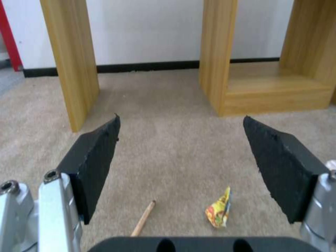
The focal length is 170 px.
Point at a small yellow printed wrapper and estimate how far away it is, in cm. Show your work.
Location: (220, 209)
Edge pixels: (208, 206), (229, 207)
Span in the image = √((229 - 208)² + (207 - 206)²) = 21 px
Physical span ≈ 5.8 cm
Distance = focal length × physical span / span in the image = 170 × 5.8 / 21 = 47.0 cm
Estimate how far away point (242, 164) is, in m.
0.599
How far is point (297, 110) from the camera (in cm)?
85.6
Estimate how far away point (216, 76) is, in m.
0.824
